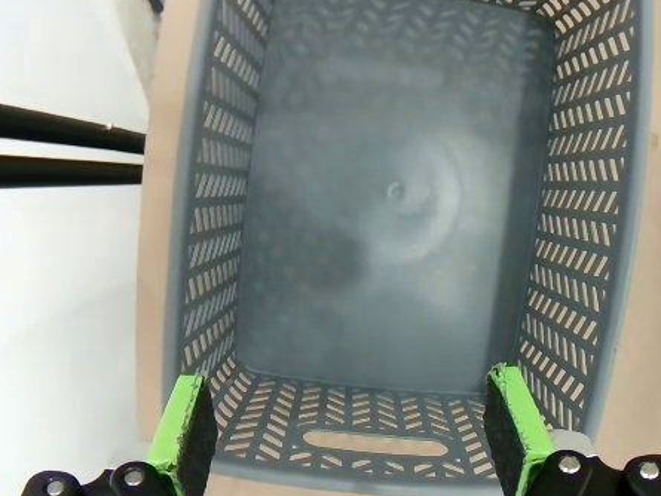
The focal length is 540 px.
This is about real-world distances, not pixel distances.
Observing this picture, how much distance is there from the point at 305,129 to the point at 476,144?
0.384 feet

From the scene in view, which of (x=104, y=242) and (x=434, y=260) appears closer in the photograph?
(x=434, y=260)

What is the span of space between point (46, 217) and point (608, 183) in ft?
2.480

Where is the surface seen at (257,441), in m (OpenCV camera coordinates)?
(-0.041, 0.106, 0.284)

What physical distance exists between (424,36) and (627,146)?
0.167 metres

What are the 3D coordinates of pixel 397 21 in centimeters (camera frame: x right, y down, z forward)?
(4.4, -15.5, 34.7)

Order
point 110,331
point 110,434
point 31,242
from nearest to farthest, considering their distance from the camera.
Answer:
point 31,242, point 110,434, point 110,331

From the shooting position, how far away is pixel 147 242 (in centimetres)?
37.7

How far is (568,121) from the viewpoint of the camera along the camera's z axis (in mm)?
319

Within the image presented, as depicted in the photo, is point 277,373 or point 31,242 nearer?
point 277,373

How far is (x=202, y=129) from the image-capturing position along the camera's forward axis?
255mm

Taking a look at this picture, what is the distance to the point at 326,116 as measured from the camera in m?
0.358

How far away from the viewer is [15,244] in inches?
26.24

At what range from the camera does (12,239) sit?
0.659 meters

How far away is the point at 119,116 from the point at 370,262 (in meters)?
0.857

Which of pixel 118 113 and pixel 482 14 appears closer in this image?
pixel 482 14

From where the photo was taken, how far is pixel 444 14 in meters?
0.345

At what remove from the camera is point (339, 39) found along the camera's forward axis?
351 millimetres

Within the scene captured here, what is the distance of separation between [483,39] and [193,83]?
210 millimetres

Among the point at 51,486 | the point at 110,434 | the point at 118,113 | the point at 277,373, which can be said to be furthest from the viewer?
the point at 118,113

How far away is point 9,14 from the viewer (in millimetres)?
755

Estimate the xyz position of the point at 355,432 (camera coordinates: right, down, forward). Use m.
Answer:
(0.014, 0.111, 0.312)

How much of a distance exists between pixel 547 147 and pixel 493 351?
151mm
